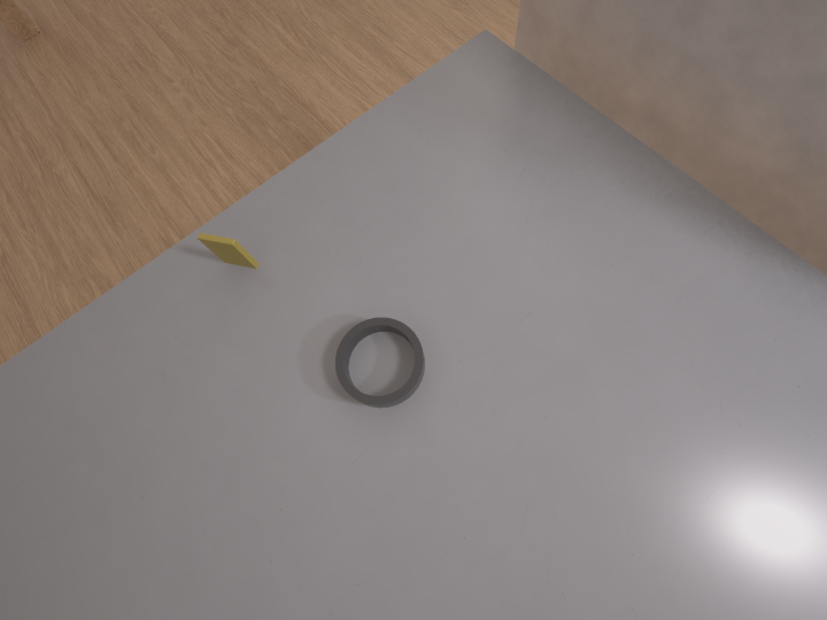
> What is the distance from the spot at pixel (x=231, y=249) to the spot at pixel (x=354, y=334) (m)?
approx. 0.17 meters
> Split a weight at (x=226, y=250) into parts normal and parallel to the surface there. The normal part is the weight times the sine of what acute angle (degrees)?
approx. 0°
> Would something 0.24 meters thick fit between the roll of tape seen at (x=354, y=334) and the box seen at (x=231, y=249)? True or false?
false
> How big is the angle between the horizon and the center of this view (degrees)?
approx. 69°
